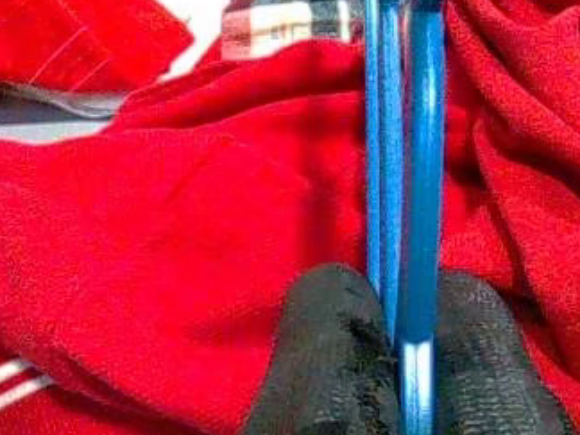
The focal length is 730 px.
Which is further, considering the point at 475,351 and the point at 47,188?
the point at 47,188

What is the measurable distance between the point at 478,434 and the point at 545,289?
0.08 meters

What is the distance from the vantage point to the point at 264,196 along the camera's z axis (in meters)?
0.17

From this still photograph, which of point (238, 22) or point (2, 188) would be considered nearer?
point (2, 188)

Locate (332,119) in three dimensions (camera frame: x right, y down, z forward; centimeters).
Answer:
(1.0, -2.4, 18.2)

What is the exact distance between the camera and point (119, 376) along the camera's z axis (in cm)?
14.0

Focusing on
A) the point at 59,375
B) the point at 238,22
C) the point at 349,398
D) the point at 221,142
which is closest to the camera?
the point at 349,398

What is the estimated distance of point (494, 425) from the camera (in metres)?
0.06

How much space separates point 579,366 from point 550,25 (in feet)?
0.30

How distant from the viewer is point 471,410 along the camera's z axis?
0.07 metres

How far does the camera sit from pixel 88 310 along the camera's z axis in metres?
0.14

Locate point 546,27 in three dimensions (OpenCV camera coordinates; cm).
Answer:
(6.4, -4.7, 18.2)

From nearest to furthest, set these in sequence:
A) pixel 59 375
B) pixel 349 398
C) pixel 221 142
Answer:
pixel 349 398
pixel 59 375
pixel 221 142

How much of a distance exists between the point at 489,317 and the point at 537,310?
0.07 meters

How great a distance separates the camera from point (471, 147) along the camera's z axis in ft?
0.58

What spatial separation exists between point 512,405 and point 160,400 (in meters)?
0.09

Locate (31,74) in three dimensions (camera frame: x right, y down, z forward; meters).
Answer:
(-0.104, -0.057, 0.308)

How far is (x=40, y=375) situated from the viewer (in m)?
0.16

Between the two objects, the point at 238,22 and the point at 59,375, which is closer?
the point at 59,375

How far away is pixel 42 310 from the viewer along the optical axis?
0.14 meters

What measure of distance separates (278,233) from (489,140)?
2.11 inches

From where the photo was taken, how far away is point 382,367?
69 mm
